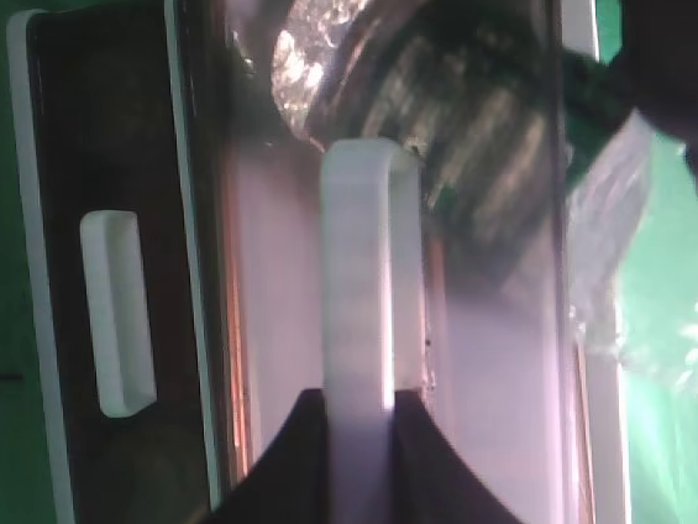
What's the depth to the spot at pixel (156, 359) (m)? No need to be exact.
The camera is 0.33 meters from the spot at pixel (156, 359).
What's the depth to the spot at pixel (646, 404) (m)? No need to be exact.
The camera is 0.46 meters from the spot at pixel (646, 404).
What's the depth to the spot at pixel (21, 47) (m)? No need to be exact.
The camera is 0.36 meters from the spot at pixel (21, 47).
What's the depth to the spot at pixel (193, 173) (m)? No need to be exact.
The camera is 0.32 meters from the spot at pixel (193, 173).
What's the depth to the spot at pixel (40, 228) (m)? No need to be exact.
The camera is 0.35 meters from the spot at pixel (40, 228).
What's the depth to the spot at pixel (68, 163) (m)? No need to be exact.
The camera is 0.34 meters from the spot at pixel (68, 163).
